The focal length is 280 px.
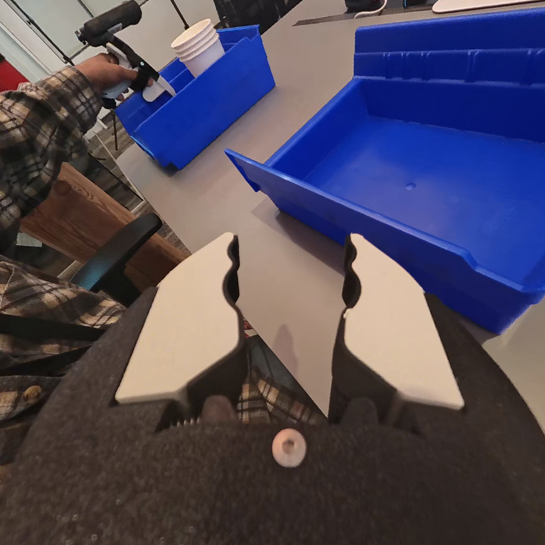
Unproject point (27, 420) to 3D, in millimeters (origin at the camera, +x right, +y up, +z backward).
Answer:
(-189, -112, -239)

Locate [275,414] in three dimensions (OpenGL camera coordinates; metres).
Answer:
(0.007, -0.179, -0.372)

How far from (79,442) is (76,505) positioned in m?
0.01

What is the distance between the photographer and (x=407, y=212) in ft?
0.86

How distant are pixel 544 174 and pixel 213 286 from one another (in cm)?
29.5

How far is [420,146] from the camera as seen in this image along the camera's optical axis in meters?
0.29

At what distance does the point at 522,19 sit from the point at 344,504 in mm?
325

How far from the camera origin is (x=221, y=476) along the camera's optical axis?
48mm

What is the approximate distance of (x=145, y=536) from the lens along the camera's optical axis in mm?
43

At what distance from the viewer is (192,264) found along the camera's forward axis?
0.345 ft

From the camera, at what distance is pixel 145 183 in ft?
1.89

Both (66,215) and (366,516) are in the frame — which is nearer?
(366,516)

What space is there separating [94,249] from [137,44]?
474.0 centimetres

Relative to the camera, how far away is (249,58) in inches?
18.98

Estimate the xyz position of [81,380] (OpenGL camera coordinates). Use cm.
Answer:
(-4.3, -2.4, -6.8)

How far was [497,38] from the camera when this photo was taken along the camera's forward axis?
0.20 metres

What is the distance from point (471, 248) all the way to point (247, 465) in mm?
243

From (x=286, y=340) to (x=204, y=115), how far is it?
17.49 inches

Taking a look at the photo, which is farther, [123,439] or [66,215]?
[66,215]

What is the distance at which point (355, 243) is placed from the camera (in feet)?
0.37
